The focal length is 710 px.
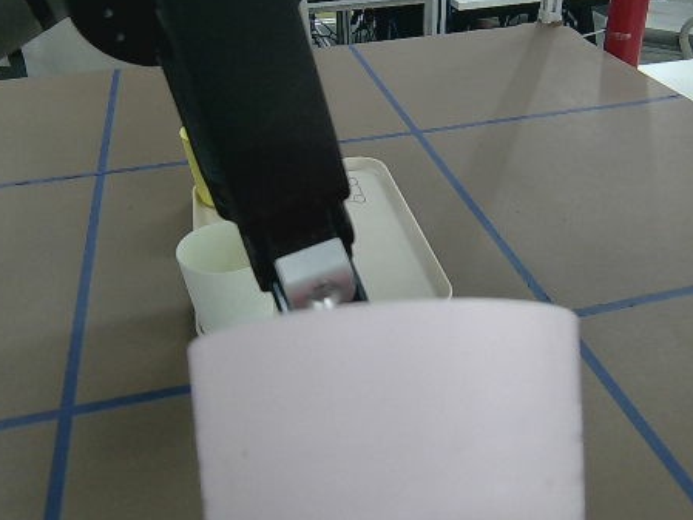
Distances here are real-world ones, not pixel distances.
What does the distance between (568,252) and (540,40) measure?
2.206 feet

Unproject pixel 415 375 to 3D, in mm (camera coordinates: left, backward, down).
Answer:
(-14, -145, 23)

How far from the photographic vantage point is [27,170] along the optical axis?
0.886 m

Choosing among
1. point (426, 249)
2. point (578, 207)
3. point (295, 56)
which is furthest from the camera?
point (578, 207)

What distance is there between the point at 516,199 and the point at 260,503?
2.172 feet

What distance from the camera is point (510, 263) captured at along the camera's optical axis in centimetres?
67.3

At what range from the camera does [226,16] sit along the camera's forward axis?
0.183 metres

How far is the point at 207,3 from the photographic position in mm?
181

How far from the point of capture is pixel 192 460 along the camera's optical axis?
19.67 inches

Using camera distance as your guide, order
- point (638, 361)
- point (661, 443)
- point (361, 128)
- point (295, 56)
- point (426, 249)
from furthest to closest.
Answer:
1. point (361, 128)
2. point (426, 249)
3. point (638, 361)
4. point (661, 443)
5. point (295, 56)

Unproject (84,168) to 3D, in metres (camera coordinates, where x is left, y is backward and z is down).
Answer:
(0.321, -0.883, -0.112)

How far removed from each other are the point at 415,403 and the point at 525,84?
99.2 cm

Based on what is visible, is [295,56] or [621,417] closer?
[295,56]

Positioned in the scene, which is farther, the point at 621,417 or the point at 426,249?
the point at 426,249

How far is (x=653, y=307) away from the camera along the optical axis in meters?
0.607

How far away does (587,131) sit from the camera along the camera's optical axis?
90.7 centimetres

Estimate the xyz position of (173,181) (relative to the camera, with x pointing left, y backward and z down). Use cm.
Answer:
(20.3, -84.5, -9.3)

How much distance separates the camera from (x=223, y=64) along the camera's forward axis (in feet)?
0.614

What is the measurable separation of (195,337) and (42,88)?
2.323 ft

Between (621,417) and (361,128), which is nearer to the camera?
(621,417)

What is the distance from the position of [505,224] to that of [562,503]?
0.594m

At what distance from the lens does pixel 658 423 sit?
501 millimetres

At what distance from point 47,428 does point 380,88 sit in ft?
2.318
